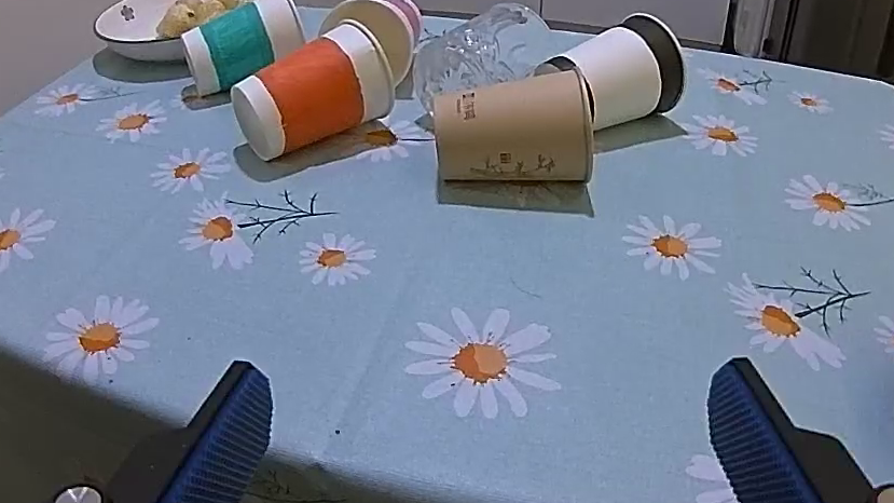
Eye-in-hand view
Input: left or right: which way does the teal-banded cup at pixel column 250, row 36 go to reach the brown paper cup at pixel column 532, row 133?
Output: right
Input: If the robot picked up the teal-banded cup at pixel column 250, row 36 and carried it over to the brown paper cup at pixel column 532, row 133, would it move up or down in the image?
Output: down
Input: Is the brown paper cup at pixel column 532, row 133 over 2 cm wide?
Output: yes
